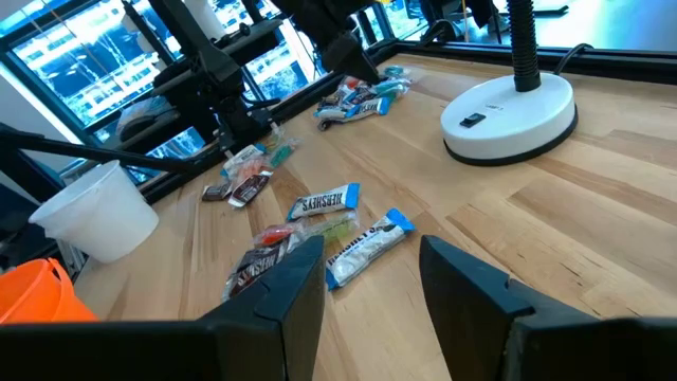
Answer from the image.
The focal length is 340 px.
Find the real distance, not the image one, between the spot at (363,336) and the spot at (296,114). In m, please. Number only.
0.562
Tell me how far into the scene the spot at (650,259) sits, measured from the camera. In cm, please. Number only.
20.1
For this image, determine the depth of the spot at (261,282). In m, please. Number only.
0.073
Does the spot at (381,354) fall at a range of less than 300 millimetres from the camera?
Yes.
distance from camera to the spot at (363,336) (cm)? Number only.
24.5
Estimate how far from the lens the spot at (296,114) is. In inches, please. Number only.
28.6
